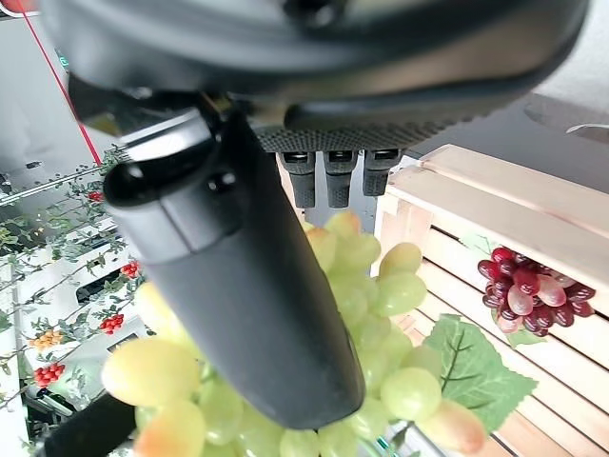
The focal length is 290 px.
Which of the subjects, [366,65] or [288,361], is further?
[288,361]

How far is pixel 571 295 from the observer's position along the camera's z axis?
0.300 m

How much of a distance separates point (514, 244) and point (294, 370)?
0.265 meters

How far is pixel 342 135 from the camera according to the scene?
75 mm

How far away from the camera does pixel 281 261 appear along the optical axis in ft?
0.213

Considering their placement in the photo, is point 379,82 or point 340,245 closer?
point 379,82

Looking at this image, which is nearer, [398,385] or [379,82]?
[379,82]

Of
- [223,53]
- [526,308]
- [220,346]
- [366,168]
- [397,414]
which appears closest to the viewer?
[223,53]

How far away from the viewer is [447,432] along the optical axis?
103mm

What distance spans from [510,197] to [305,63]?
13.28 inches

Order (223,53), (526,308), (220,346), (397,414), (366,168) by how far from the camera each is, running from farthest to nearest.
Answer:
1. (526,308)
2. (366,168)
3. (397,414)
4. (220,346)
5. (223,53)

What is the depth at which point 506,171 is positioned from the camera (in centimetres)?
33.7

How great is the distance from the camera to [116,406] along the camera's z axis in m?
0.134

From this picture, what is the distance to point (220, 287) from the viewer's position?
0.061 meters

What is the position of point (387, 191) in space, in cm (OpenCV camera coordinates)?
(10.3, -5.4, 34.8)

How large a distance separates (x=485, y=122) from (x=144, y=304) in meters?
0.573

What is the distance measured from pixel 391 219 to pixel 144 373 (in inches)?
13.28

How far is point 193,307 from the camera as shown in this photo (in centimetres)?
6.3

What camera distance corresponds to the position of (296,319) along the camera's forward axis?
7.0cm

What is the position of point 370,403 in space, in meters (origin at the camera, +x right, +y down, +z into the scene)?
(0.026, 0.065, 0.111)

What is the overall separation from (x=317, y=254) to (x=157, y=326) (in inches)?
2.53

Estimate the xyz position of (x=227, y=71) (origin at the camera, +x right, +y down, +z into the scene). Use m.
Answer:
(-0.012, -0.027, 0.047)

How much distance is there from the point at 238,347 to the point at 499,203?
1.057 feet
